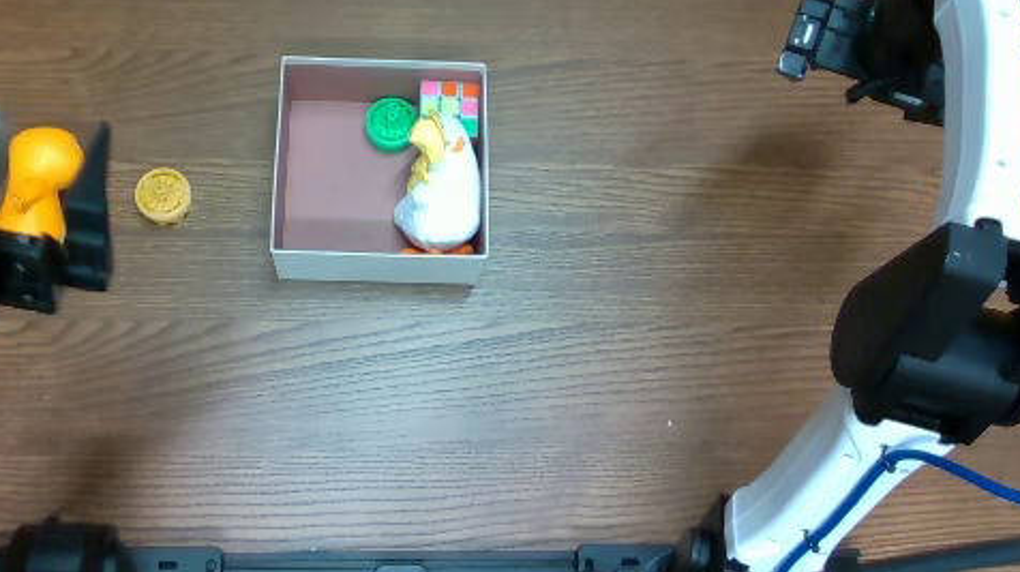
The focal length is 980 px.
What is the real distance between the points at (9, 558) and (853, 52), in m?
0.711
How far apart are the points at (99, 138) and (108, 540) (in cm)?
33.6
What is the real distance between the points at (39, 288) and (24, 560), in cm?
28.8
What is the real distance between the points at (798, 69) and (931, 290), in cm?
32.7
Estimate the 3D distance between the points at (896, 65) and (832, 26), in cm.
6.2
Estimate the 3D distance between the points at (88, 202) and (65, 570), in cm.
32.5
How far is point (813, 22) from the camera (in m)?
0.766
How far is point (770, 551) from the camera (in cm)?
66.2
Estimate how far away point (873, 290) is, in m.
0.538
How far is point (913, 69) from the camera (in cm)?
70.2
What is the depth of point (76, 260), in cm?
50.1
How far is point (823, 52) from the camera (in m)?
0.737
